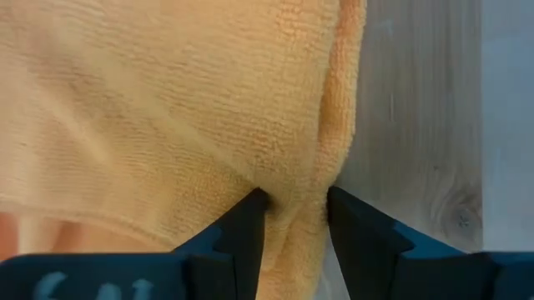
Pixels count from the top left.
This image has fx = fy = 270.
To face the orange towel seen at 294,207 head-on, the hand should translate 0 mm left and 2 mm down.
